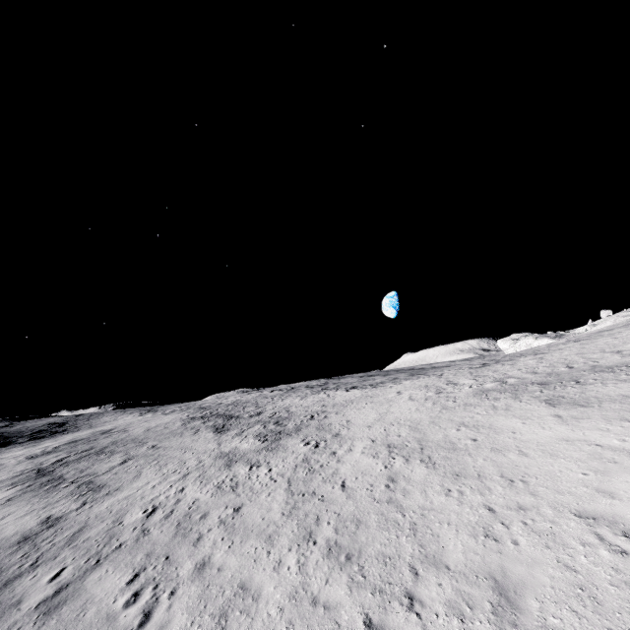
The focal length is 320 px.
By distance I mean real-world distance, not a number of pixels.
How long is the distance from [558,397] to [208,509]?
17307 millimetres

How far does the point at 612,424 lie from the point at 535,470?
12.6 ft

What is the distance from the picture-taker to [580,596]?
609 centimetres

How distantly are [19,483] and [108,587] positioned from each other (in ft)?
70.6

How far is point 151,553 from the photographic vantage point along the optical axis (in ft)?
38.2

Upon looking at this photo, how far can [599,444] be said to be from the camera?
412 inches

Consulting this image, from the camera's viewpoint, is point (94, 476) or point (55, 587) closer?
point (55, 587)

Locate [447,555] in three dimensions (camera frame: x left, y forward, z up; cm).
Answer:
(-337, 802, -612)

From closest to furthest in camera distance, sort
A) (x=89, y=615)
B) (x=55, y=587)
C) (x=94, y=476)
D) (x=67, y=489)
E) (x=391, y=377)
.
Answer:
(x=89, y=615)
(x=55, y=587)
(x=67, y=489)
(x=94, y=476)
(x=391, y=377)

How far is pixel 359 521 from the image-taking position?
10.5 m

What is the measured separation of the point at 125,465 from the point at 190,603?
64.0ft

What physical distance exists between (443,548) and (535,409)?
9.61m

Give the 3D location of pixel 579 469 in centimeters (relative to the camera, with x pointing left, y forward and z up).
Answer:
(-806, 961, -470)

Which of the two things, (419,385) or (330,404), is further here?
(330,404)

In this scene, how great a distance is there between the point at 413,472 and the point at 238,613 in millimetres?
7491

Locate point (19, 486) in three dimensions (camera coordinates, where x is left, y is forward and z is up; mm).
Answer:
(21965, 23391, -12755)

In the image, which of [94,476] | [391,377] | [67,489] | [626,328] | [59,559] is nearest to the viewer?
[59,559]

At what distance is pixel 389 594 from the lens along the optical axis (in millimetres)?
7430

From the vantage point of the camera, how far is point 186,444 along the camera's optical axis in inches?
1085

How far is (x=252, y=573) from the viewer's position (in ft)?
30.7

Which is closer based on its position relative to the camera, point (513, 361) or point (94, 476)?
point (94, 476)

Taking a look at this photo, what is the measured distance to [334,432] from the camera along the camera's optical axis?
68.6 feet

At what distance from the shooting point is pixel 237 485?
15.9 metres
